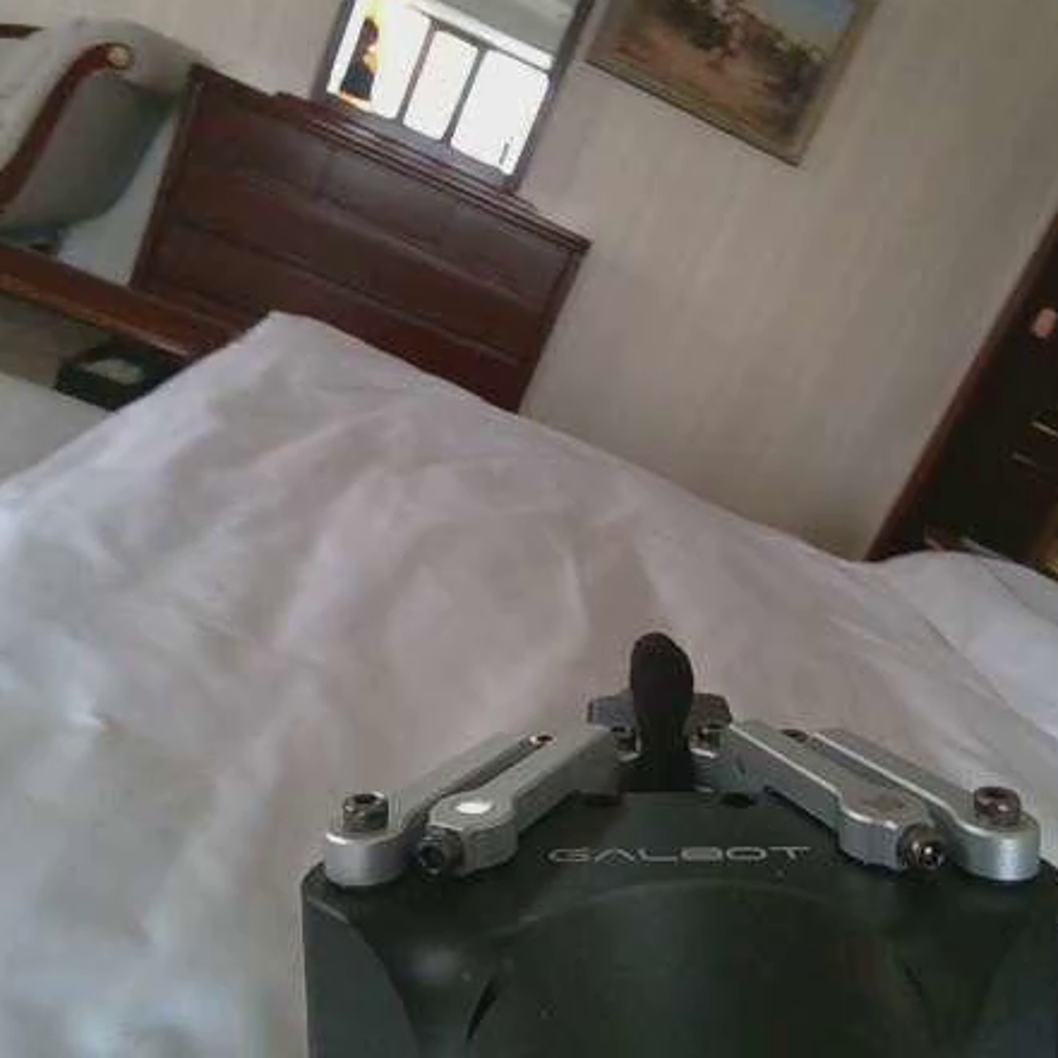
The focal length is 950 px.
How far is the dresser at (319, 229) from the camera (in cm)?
260.5
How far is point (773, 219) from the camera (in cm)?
331.1
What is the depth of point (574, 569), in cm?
84.8
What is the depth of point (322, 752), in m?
0.480
